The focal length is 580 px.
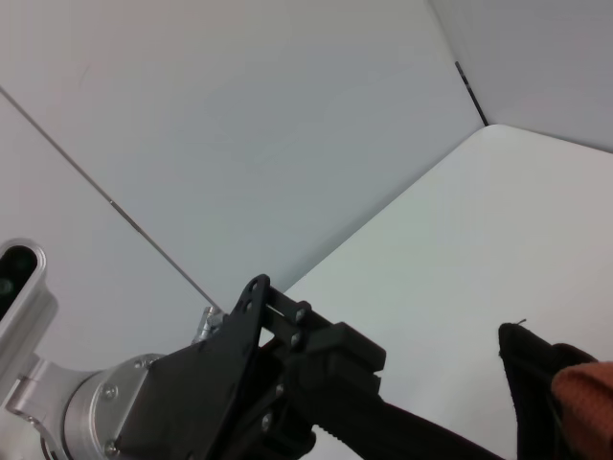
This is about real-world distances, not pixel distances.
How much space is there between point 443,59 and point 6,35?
1.515ft

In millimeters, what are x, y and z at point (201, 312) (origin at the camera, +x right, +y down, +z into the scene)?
(-134, 98, 697)

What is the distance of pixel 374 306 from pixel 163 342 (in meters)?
0.267

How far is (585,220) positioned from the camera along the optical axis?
0.516 m

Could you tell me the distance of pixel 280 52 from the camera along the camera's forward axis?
2.050 feet

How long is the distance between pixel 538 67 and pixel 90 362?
1.880ft

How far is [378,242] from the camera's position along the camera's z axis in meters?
0.664

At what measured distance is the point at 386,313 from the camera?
1.869 ft

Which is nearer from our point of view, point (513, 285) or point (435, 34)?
point (513, 285)

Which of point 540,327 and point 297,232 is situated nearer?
point 540,327

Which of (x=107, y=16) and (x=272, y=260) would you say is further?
(x=272, y=260)

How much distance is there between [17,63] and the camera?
0.541m

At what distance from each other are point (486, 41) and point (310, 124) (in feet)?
0.673

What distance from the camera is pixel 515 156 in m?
0.642

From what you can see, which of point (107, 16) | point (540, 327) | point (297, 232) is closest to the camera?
point (540, 327)

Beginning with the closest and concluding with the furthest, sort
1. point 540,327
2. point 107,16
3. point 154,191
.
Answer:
point 540,327, point 107,16, point 154,191

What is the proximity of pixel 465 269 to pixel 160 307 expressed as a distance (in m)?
0.348

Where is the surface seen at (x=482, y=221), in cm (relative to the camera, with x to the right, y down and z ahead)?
(17.2, -1.0, 59.2)

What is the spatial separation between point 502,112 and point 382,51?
0.160 metres

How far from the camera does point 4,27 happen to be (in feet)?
1.731

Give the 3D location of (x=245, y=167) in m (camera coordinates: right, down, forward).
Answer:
(-0.076, -0.072, 0.652)

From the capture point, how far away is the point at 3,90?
1.786 ft

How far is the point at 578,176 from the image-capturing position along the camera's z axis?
562mm
